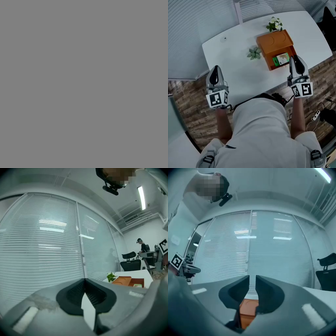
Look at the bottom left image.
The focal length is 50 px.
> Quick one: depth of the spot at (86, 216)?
The distance from the camera to the spot at (86, 216) is 839 mm.
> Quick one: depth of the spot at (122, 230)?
The distance from the camera to the spot at (122, 230) is 2260 mm.
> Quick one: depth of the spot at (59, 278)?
The distance from the camera to the spot at (59, 278) is 372 mm.
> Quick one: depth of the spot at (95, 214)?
The distance from the camera to the spot at (95, 214) is 1087 mm.
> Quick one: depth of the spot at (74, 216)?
The distance from the camera to the spot at (74, 216) is 670 mm.
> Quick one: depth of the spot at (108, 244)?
The distance from the camera to the spot at (108, 244) is 974 mm.
